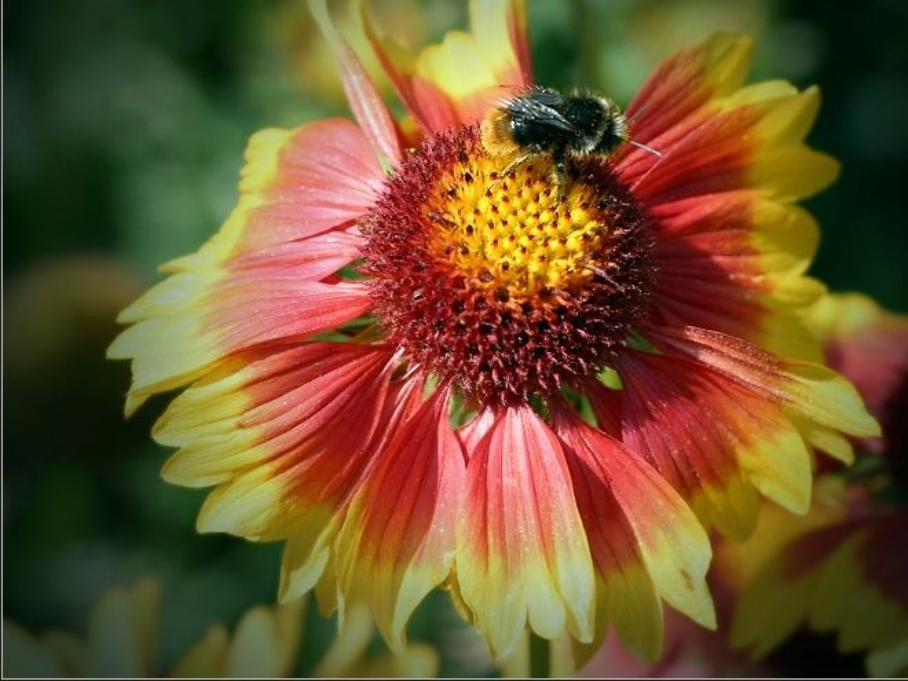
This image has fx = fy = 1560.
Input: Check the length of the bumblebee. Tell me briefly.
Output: I make the bumblebee about 1.3 cm.
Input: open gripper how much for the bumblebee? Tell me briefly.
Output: Something like 0.8 cm.
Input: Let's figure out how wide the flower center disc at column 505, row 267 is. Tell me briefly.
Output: I'd say 2.8 cm.
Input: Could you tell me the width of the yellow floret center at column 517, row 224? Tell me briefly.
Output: Roughly 1.7 cm.
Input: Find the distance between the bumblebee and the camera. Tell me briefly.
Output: The camera is 14.2 cm from the bumblebee.
